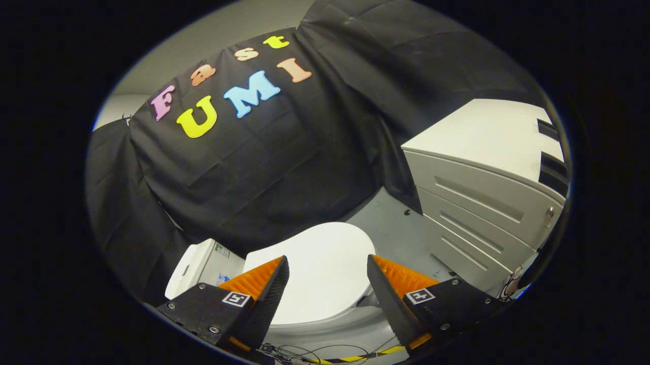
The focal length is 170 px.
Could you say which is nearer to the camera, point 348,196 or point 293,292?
point 293,292

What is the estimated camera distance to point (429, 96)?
583 mm

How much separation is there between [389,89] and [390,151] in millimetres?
507

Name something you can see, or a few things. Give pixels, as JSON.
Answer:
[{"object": "yellow-black striped tape", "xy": [355, 358]}, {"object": "white drawer cabinet", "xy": [482, 203]}]

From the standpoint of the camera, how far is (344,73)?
0.87m

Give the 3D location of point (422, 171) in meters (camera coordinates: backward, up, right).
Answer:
(-0.334, 0.046, 0.210)

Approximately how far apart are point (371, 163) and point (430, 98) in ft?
2.55

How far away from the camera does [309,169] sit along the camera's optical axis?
3.769 feet

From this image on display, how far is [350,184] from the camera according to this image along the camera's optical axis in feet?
4.16

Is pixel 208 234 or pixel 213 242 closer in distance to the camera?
pixel 213 242

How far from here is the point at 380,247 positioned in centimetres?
85.1

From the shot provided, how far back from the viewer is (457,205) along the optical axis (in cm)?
27.1

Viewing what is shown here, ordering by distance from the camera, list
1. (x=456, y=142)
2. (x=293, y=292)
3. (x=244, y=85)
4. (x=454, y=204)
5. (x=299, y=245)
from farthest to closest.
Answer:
(x=244, y=85) → (x=299, y=245) → (x=293, y=292) → (x=454, y=204) → (x=456, y=142)

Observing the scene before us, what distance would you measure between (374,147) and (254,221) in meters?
1.10

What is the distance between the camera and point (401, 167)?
1036 millimetres

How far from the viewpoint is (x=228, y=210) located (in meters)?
1.03

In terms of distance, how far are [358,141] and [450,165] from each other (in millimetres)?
1060

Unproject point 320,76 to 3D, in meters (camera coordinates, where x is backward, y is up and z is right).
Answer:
(-0.984, 0.980, -0.072)
